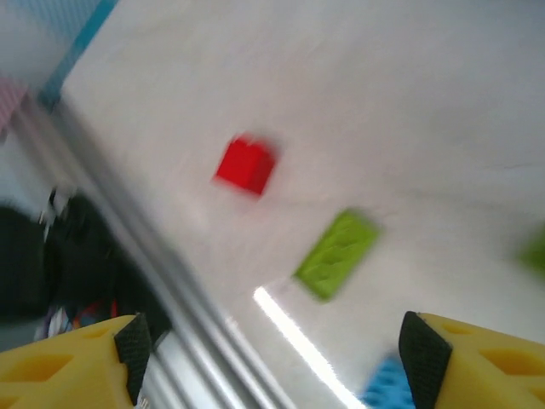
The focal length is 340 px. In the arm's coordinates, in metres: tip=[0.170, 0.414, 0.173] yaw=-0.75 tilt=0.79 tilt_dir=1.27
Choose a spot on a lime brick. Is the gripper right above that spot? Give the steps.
Lime brick: at (336, 254)
Where the gripper would land: (363, 303)
Offset right in the picture ≈ -0.015 m
Offset up in the picture ≈ 0.035 m
Picture right, in the arm's axes = (cos(yaw), sin(yaw)) = (cos(-0.75), sin(-0.75)) = (0.732, -0.682)
Picture up, in the arm's axes = (-sin(yaw), cos(yaw)) = (0.682, 0.732)
Move = offset right * picture right + offset up * picture up = -0.015 * (0.732, -0.682) + 0.035 * (0.682, 0.732) = (0.013, 0.036) m
Target = tip + move = (0.170, 0.414) + (0.013, 0.036) = (0.183, 0.450) m
Length of the move = sqrt(0.013^2 + 0.036^2) = 0.038 m
Lined up (within 0.02 m)? 0.038 >= 0.02, so no
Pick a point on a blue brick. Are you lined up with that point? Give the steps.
Blue brick: at (387, 388)
Where the gripper would land: (363, 303)
Offset right in the picture ≈ 0.014 m
Offset up in the picture ≈ -0.049 m
Picture right, in the arm's axes = (cos(yaw), sin(yaw)) = (cos(-0.75), sin(-0.75)) = (0.732, -0.682)
Picture up, in the arm's axes = (-sin(yaw), cos(yaw)) = (0.682, 0.732)
Move = offset right * picture right + offset up * picture up = 0.014 * (0.732, -0.682) + (-0.049) * (0.682, 0.732) = (-0.023, -0.045) m
Target = tip + move = (0.170, 0.414) + (-0.023, -0.045) = (0.147, 0.369) m
Length of the move = sqrt((-0.023)^2 + (-0.045)^2) = 0.051 m
Lined up (within 0.02 m)? 0.051 >= 0.02, so no
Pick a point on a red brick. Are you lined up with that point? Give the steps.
Red brick: at (244, 164)
Where the gripper would land: (363, 303)
Offset right in the picture ≈ -0.078 m
Offset up in the picture ≈ 0.104 m
Picture right, in the arm's axes = (cos(yaw), sin(yaw)) = (cos(-0.75), sin(-0.75)) = (0.732, -0.682)
Picture up, in the arm's axes = (-sin(yaw), cos(yaw)) = (0.682, 0.732)
Move = offset right * picture right + offset up * picture up = -0.078 * (0.732, -0.682) + 0.104 * (0.682, 0.732) = (0.014, 0.129) m
Target = tip + move = (0.170, 0.414) + (0.014, 0.129) = (0.184, 0.543) m
Length of the move = sqrt(0.014^2 + 0.129^2) = 0.130 m
Lined up (within 0.02 m)? 0.130 >= 0.02, so no
